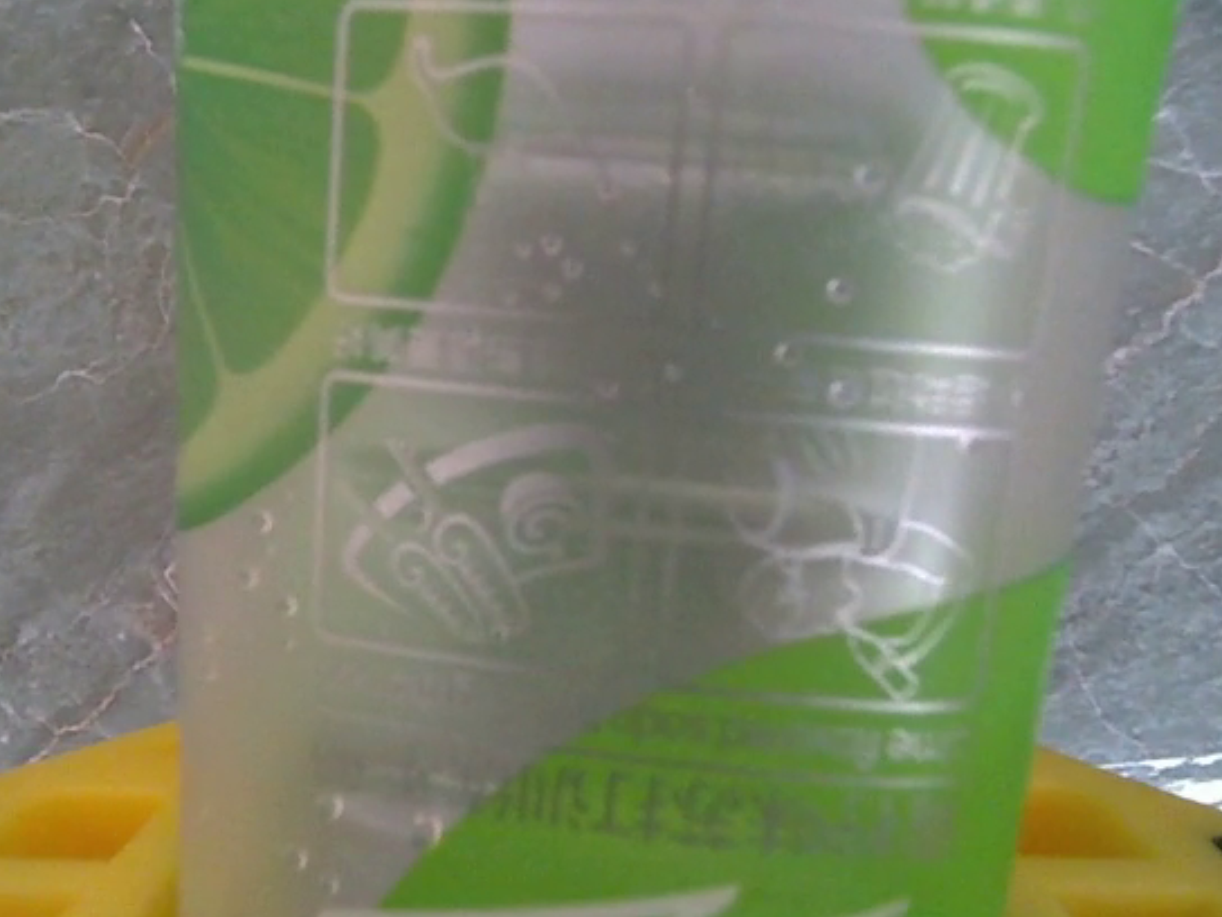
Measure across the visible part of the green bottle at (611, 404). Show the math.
Actual size ≈ 5.7 cm
Endpoints: (183, 404), (1095, 404)
Size in the image = 1095 - 183 = 912 px
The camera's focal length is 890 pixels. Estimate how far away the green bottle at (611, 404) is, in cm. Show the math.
Distance = focal length * actual size / size in the image = 890 * 5.7 / 912 = 5.6 cm
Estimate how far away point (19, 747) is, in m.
0.118
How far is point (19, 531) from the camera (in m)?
0.113
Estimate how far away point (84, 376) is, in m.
0.108
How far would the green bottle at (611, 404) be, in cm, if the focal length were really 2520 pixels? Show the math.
Distance = focal length * actual size / size in the image = 2520 * 5.7 / 912 = 15.8 cm
